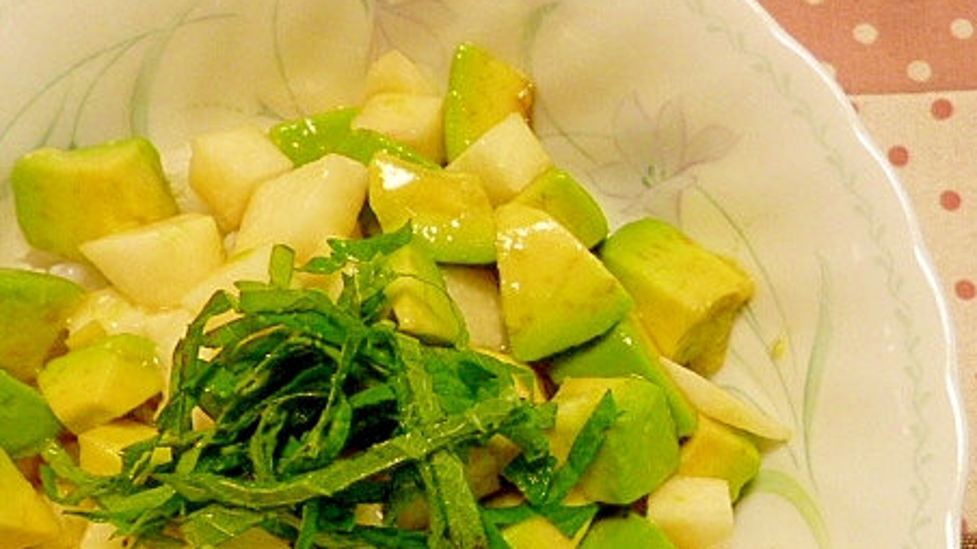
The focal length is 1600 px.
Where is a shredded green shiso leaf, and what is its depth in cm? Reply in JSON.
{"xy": [333, 452], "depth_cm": 24.8}
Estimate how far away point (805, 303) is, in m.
0.27
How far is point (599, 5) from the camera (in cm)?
26.8
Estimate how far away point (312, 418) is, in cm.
25.6
